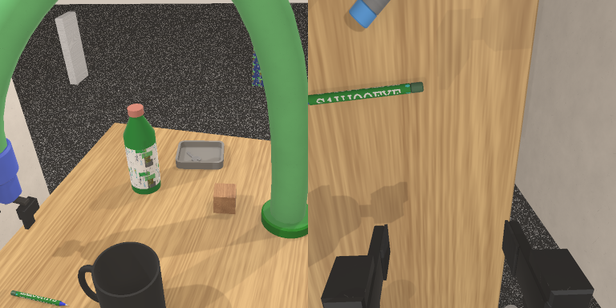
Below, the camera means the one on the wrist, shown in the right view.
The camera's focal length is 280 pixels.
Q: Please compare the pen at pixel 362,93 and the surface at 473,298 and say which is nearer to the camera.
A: pen at pixel 362,93
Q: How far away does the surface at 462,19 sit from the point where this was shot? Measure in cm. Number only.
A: 20.5
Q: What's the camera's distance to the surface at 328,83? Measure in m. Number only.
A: 0.204
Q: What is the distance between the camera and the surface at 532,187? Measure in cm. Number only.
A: 100.7
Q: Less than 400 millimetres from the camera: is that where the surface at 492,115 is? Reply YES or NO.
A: YES
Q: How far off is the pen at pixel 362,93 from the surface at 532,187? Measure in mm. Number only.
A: 879
